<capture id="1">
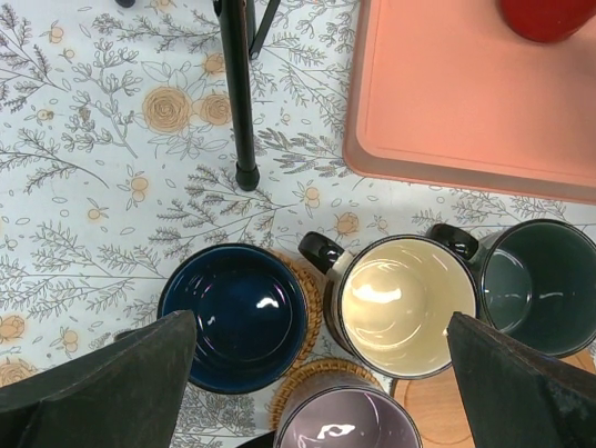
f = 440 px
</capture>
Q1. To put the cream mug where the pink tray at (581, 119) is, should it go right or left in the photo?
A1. right

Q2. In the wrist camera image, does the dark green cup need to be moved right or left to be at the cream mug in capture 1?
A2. left

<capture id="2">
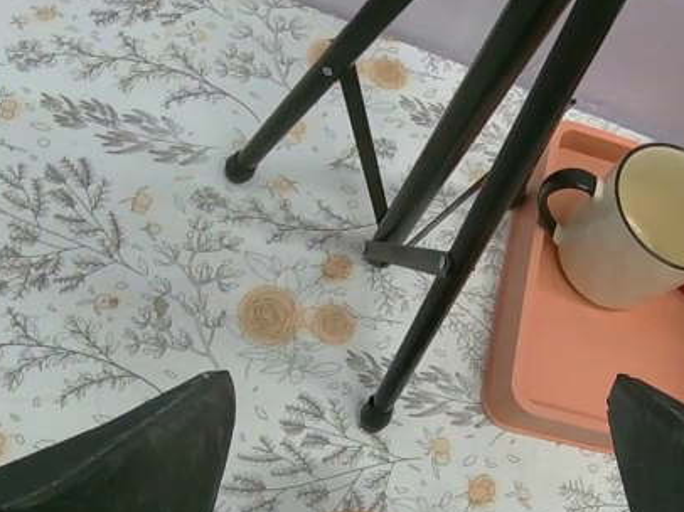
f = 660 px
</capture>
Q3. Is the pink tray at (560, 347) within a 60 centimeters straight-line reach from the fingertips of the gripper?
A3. yes

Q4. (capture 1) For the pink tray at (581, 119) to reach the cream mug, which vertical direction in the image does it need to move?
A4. down

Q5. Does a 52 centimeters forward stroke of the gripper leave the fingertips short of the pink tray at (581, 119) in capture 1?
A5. no

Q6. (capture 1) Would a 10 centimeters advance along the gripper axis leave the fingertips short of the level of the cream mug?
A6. yes

